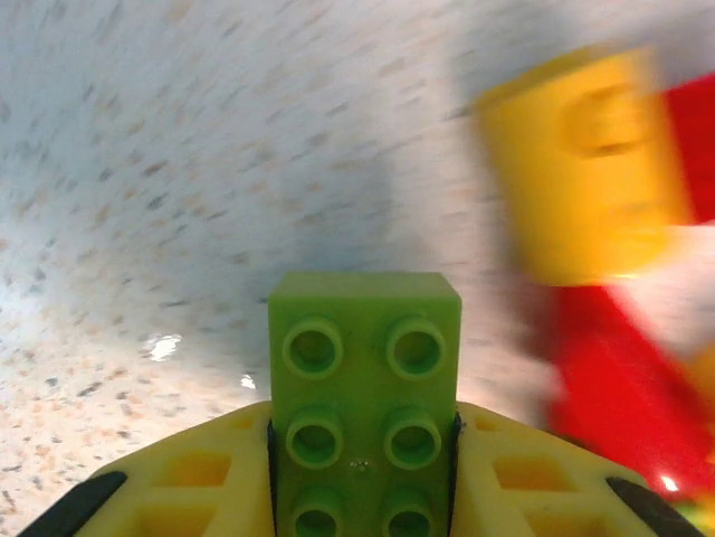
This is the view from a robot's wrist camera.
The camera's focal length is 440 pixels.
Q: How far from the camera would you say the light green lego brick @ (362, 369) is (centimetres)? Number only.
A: 7.4
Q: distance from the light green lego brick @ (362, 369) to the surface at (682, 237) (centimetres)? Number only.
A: 10.4
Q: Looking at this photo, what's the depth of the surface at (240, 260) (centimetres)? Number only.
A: 11.5
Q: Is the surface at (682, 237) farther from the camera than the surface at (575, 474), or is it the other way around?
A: surface at (682, 237)
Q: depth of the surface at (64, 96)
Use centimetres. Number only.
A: 10.7
